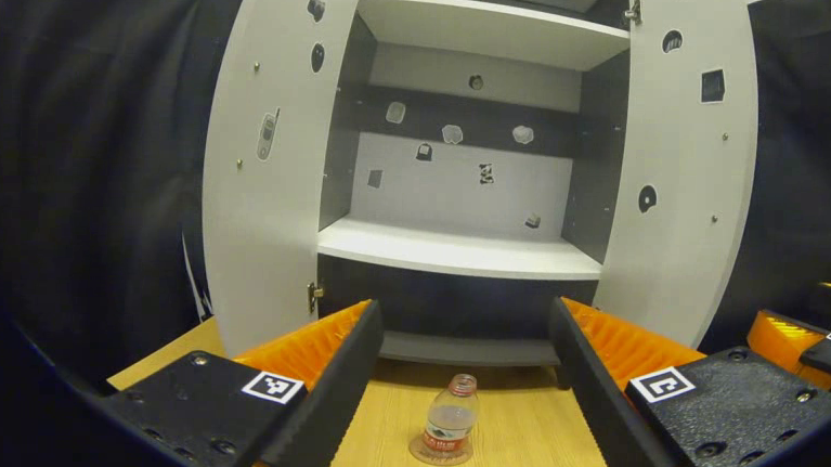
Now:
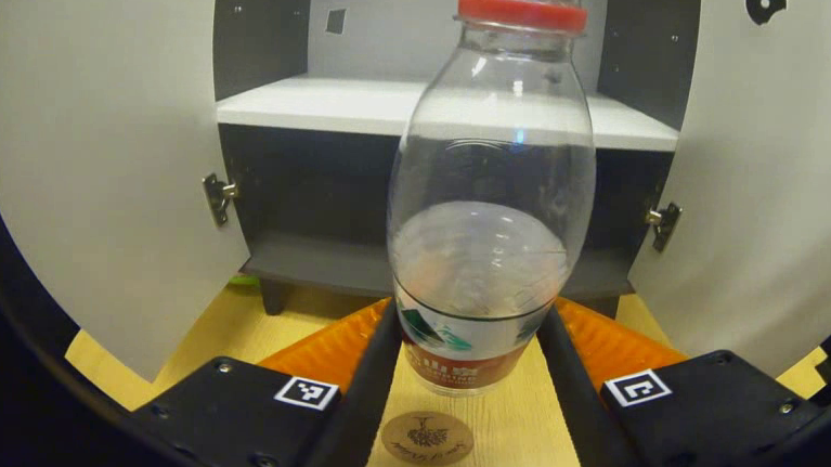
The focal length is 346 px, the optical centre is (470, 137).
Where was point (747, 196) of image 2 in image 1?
[632, 305]
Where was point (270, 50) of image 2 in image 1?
[332, 198]
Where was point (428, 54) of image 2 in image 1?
[441, 209]
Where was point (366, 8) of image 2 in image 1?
[398, 171]
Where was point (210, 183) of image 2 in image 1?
[311, 288]
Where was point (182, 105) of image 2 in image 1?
[303, 243]
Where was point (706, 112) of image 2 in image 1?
[615, 257]
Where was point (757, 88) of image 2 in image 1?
[640, 247]
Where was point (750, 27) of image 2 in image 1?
[638, 213]
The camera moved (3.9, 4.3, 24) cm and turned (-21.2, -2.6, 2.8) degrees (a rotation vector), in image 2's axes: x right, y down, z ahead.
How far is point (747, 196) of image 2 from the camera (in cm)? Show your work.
In image 1: (632, 305)
Lens distortion: too large to triangulate
Depth ≈ 19.7 cm
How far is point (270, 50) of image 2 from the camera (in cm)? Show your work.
In image 1: (332, 198)
Lens distortion: too large to triangulate
Depth ≈ 38.5 cm
